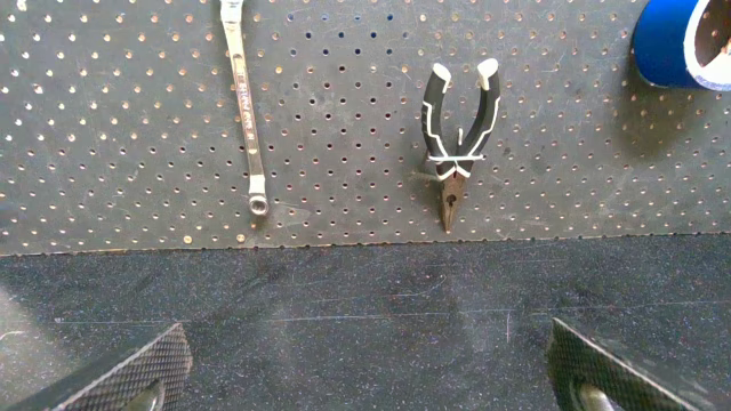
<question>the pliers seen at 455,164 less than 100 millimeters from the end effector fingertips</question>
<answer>nope</answer>
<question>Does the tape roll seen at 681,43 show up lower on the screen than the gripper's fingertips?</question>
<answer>nope</answer>
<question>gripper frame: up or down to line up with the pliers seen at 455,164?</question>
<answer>down</answer>
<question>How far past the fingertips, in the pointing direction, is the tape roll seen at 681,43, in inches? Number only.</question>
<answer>9.1</answer>
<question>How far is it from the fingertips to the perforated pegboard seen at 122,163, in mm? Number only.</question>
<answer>324</answer>
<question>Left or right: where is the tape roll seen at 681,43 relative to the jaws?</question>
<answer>right</answer>
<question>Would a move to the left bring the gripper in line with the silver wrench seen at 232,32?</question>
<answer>yep</answer>
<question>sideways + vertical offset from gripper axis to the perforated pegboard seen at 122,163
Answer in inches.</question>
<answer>8.9 left, 1.5 down</answer>
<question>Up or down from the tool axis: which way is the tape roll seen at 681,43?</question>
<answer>up</answer>
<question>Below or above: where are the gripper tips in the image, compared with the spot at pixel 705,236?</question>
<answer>below</answer>
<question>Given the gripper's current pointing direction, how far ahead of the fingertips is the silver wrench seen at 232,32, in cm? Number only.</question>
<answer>21.5</answer>
